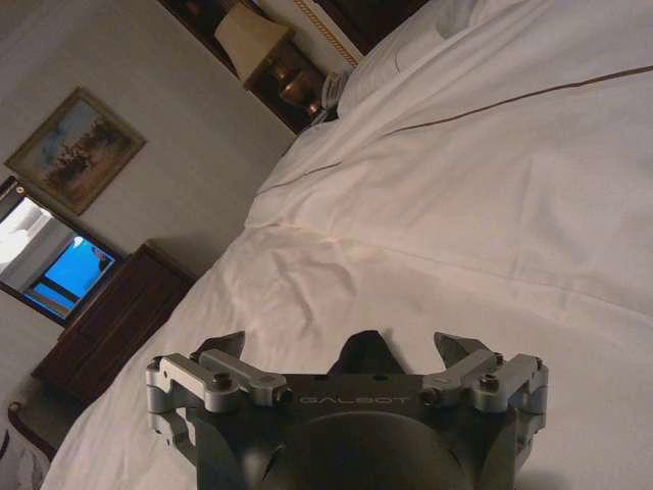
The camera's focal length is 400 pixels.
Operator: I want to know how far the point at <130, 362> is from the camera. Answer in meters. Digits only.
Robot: 1.47
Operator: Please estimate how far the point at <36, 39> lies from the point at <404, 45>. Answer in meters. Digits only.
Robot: 3.04
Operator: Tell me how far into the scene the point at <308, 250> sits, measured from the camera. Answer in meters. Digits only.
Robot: 0.87
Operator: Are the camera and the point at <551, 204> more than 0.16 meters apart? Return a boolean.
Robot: true
